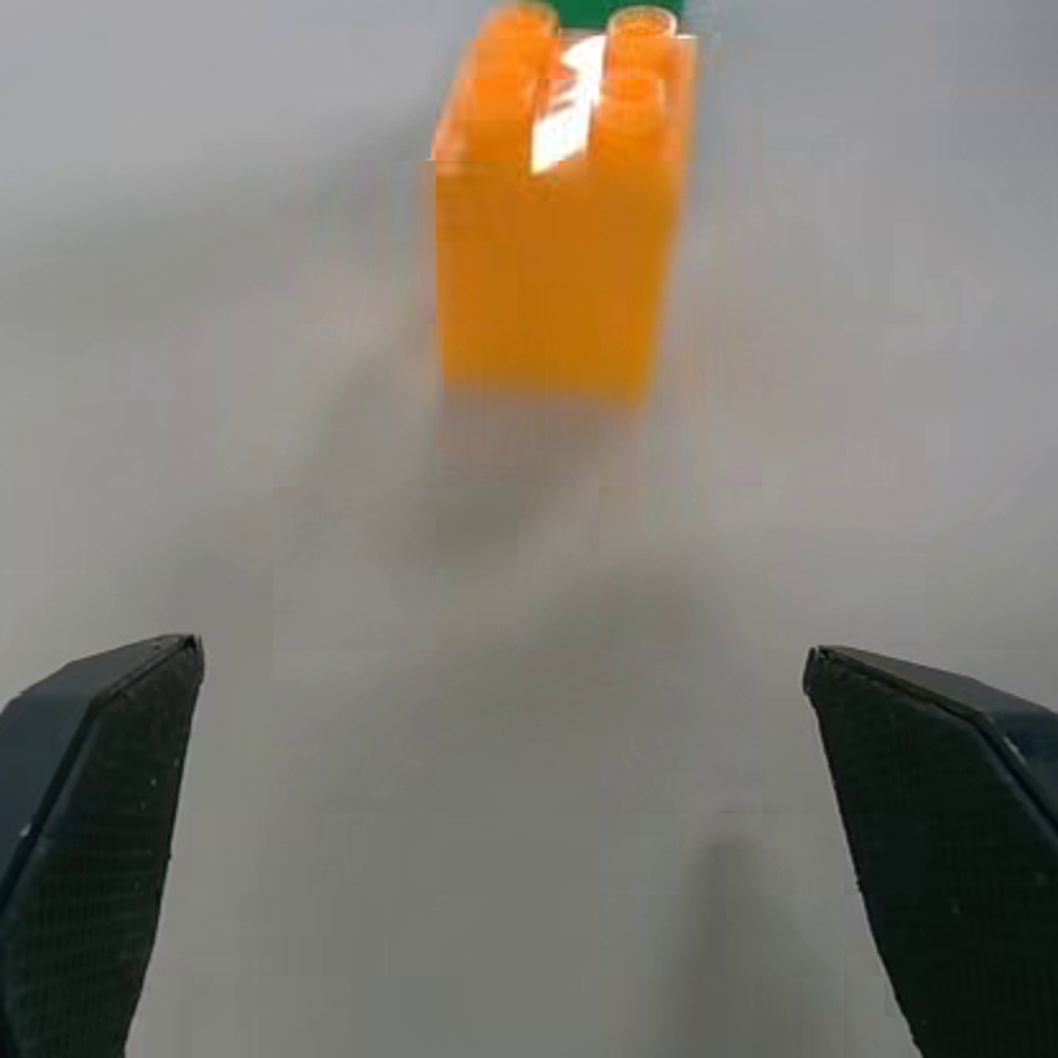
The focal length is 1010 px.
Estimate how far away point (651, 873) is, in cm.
11.9
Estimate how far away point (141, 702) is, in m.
0.083
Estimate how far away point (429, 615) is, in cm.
14.8
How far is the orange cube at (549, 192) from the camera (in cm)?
14.7
